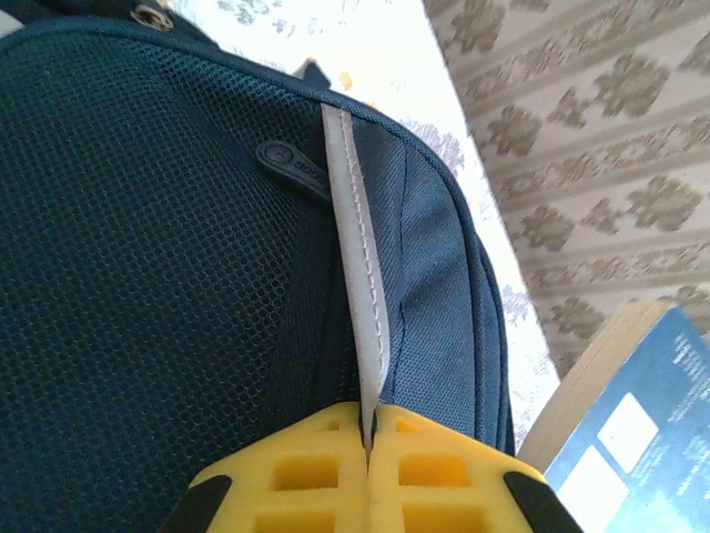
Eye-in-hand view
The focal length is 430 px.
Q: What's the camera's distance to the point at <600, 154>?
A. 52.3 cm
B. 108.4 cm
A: A
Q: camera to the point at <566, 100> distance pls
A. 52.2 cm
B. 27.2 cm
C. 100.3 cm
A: A
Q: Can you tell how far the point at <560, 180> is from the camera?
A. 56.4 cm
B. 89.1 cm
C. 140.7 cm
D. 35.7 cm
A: A
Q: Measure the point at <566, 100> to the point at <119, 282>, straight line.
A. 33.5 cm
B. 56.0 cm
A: B
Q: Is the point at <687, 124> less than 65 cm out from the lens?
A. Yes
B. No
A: A
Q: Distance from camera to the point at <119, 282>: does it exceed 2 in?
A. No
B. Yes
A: B
